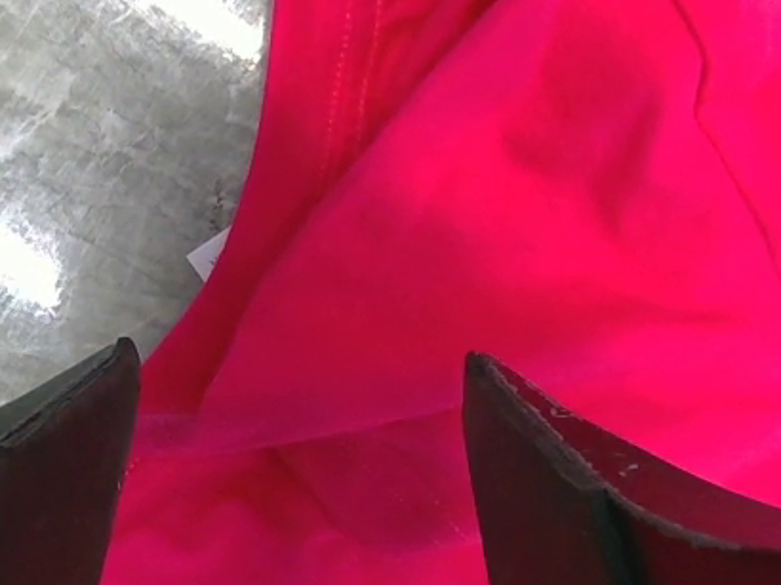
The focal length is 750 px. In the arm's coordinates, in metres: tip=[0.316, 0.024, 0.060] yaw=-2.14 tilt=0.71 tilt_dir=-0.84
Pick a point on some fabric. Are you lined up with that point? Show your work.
Fabric: at (557, 147)
Spot straight below the gripper: (267, 312)
Gap right in the picture ≈ 0.079 m
Gap up in the picture ≈ 0.042 m
Picture right, in the arm's axes = (cos(yaw), sin(yaw)) = (cos(-2.14), sin(-2.14)) = (-0.539, -0.842)
Picture up, in the arm's axes = (-sin(yaw), cos(yaw)) = (0.842, -0.539)
Move = gap right × picture right + gap up × picture up = 0.079 × (-0.539, -0.842) + 0.042 × (0.842, -0.539) = (-0.007, -0.089) m
Target = tip + move = (0.316, 0.024) + (-0.007, -0.089) = (0.309, -0.065) m
Length of the move = √((-0.007)² + (-0.089)²) = 0.089 m
Lined up (within 0.02 m)? 0.089 ≥ 0.02, so no
